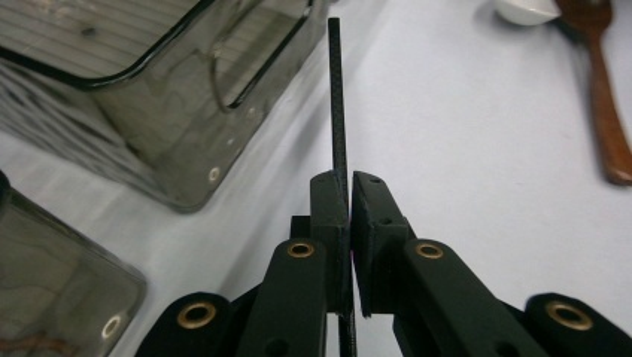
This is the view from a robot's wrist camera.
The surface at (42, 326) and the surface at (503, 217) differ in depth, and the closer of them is the surface at (42, 326).
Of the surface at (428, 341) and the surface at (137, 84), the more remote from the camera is the surface at (137, 84).
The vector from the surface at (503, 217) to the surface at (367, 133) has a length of 0.08 m.
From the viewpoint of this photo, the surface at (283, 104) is 0.18 m away.
